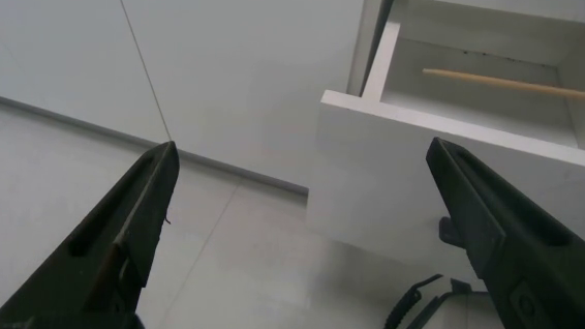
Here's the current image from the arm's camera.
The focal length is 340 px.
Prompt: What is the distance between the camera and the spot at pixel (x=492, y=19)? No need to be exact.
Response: 587 mm

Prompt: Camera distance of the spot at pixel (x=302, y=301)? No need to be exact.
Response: 661 mm

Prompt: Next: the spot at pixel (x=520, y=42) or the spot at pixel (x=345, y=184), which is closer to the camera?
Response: The spot at pixel (x=345, y=184)

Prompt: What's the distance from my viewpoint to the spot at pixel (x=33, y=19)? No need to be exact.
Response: 595 mm

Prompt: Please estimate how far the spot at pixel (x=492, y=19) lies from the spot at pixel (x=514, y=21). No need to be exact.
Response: 33 mm

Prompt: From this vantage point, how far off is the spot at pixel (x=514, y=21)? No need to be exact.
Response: 578 mm

